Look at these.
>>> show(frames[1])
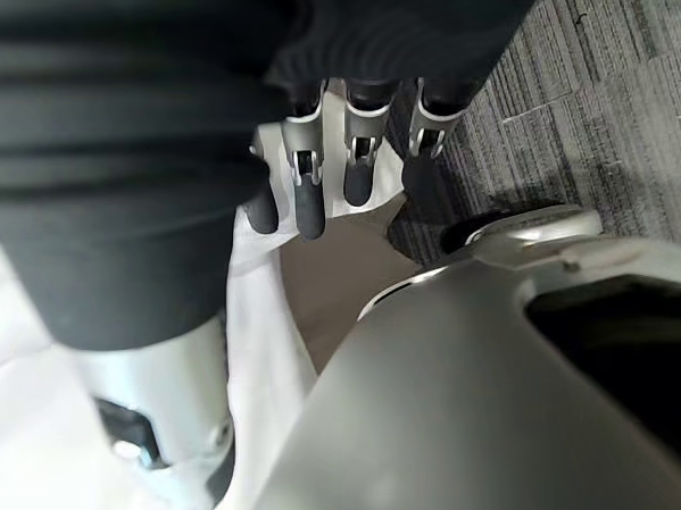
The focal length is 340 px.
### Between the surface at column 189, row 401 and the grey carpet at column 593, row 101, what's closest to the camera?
It looks like the surface at column 189, row 401 is nearer.

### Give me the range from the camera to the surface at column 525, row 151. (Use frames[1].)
Depth: 0.63 metres.

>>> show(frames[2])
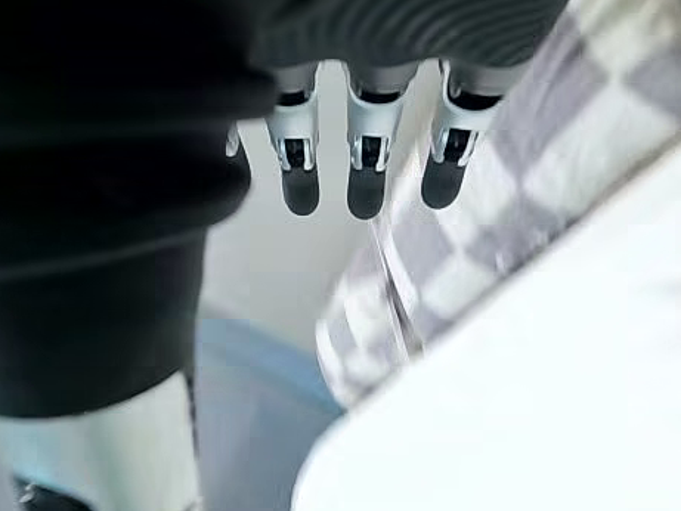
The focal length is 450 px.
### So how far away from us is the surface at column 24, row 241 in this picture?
It's about 0.05 metres away.

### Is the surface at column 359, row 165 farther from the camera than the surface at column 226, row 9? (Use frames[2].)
yes

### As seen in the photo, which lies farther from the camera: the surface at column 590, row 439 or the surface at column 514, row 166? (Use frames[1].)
Farther: the surface at column 514, row 166

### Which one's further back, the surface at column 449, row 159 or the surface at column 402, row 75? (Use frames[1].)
Probably the surface at column 449, row 159.

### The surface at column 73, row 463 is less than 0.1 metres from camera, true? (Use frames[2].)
yes

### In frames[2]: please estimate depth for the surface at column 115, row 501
Approximately 0.06 metres.

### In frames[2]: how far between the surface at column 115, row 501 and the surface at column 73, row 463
Roughly 0.01 metres in a straight line.

